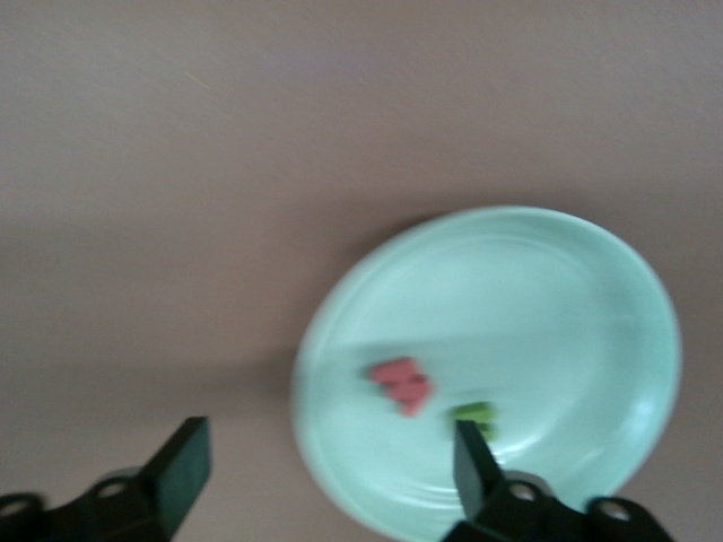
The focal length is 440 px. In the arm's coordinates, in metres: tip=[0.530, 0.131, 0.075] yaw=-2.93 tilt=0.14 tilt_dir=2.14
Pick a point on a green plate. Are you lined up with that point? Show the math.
Green plate: pixel (525, 309)
Going straight down, the gripper lands at: (335, 359)
Offset right in the image ≈ 0.104 m
Offset up in the image ≈ 0.019 m
Image right, in the arm's axes = (cos(yaw), sin(yaw)) = (cos(-2.93), sin(-2.93)) = (-0.978, -0.210)
Image up, in the arm's axes = (-sin(yaw), cos(yaw)) = (0.210, -0.978)
Move = offset right × image right + offset up × image up = 0.104 × (-0.978, -0.210) + 0.019 × (0.210, -0.978) = (-0.098, -0.040) m
New position = tip + move = (0.530, 0.131) + (-0.098, -0.040) = (0.432, 0.091) m
Distance to move = √((-0.098)² + (-0.040)²) = 0.106 m
Lined up (within 0.02 m)? 0.106 ≥ 0.02, so no
